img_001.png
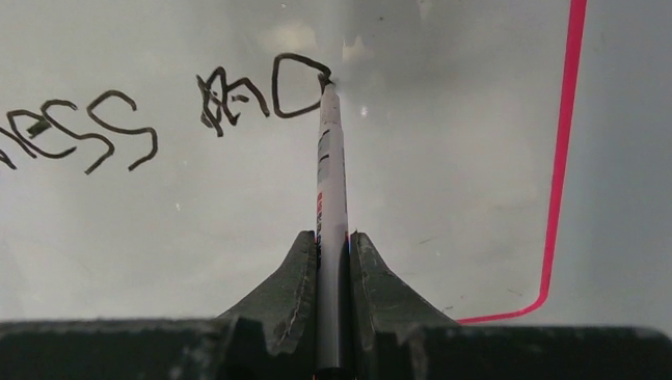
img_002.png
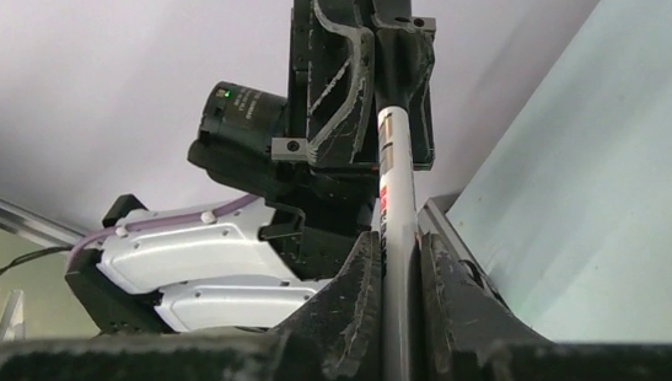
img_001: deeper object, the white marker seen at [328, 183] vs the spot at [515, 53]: The spot at [515, 53].
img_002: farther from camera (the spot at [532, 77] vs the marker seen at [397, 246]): The spot at [532, 77].
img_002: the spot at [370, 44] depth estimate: 18.6 cm.
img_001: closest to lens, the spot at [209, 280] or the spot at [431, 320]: The spot at [431, 320].
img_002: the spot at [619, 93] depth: 51.5 cm.
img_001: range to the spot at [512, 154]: 21.8 cm.
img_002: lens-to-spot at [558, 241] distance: 49.1 cm.
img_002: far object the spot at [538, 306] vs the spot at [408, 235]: The spot at [538, 306].
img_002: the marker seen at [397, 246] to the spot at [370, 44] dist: 8.7 cm.
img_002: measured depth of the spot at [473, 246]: 62.5 cm.
